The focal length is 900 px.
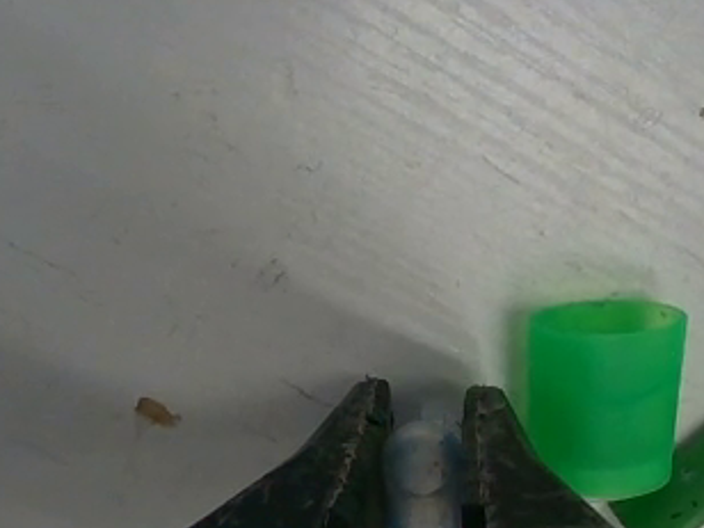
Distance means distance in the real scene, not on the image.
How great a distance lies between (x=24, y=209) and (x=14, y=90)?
17mm

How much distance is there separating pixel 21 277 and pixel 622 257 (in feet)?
0.313

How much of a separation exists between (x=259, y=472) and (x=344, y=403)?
0.027m

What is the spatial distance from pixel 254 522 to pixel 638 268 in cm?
8.9

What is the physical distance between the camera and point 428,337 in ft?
0.489

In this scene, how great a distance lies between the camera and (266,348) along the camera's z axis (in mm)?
146

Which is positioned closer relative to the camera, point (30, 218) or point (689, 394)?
point (30, 218)

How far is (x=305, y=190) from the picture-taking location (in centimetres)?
14.1

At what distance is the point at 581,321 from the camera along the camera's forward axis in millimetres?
145

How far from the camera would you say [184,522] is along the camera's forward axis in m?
0.153

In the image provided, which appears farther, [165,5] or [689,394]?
[689,394]

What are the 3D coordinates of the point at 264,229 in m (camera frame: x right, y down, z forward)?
(-0.013, -0.005, 0.141)

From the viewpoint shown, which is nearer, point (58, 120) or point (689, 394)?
point (58, 120)

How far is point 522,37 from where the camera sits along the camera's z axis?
138mm

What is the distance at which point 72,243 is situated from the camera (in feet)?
0.456

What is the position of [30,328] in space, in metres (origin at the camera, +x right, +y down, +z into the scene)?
(-0.048, 0.010, 0.142)

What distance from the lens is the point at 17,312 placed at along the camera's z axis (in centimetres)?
14.1

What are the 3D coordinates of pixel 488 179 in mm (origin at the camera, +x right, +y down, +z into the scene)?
(22, -13, 143)

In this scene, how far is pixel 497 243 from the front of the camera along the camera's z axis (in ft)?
0.479

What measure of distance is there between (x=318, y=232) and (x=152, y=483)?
0.164 feet
